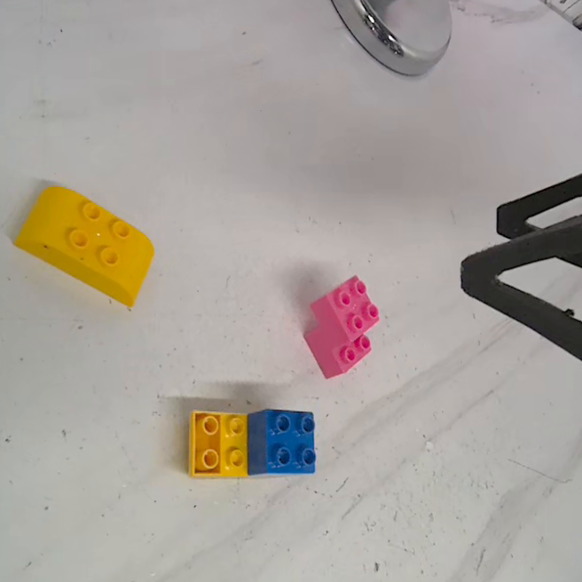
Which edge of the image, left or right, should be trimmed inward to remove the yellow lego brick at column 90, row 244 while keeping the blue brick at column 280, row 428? Left.
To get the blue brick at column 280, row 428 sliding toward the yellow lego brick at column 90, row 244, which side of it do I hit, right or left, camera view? Right.
